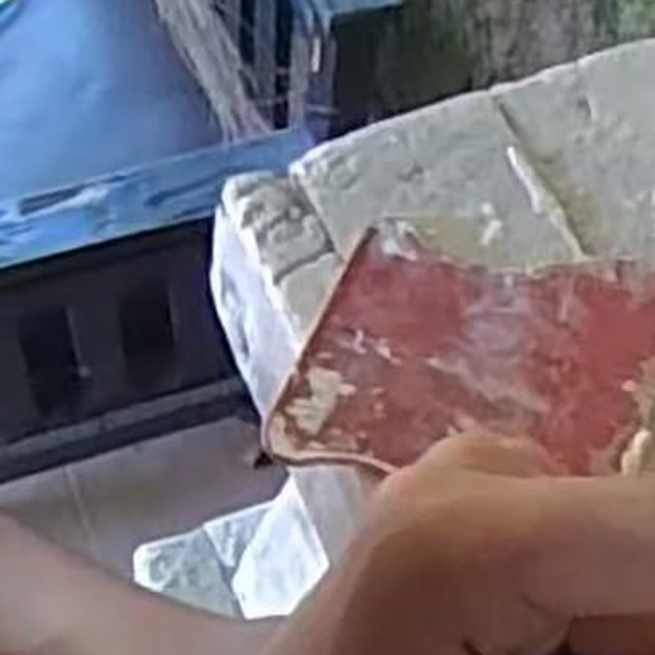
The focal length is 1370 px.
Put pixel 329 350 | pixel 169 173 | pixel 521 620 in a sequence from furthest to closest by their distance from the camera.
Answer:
pixel 169 173
pixel 329 350
pixel 521 620

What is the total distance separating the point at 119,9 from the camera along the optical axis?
4.771ft

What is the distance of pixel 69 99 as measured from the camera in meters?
1.401

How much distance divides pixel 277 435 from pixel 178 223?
0.792 m

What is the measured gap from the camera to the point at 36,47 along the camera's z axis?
142.9cm

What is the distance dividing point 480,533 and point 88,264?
3.422 feet

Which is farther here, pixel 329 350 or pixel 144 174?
pixel 144 174

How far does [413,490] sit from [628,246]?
25.7cm

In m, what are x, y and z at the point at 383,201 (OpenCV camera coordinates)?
(0.018, -0.041, 0.453)

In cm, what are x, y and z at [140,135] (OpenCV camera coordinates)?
(-18.1, -18.5, 135.5)

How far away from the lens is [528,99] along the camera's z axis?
479 millimetres

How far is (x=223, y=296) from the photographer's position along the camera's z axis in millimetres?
493

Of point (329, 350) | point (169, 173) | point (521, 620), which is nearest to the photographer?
point (521, 620)

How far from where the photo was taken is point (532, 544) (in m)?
0.190

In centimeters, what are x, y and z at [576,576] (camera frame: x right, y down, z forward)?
(3.5, 3.5, 19.1)

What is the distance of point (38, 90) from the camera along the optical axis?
4.613ft

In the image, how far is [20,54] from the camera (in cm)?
142.4

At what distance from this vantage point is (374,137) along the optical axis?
0.467 m

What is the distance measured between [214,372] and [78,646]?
1.136 m

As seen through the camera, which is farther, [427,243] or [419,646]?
[427,243]

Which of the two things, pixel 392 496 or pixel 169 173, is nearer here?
pixel 392 496

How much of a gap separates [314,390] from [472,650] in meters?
0.212

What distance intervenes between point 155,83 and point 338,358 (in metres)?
1.033
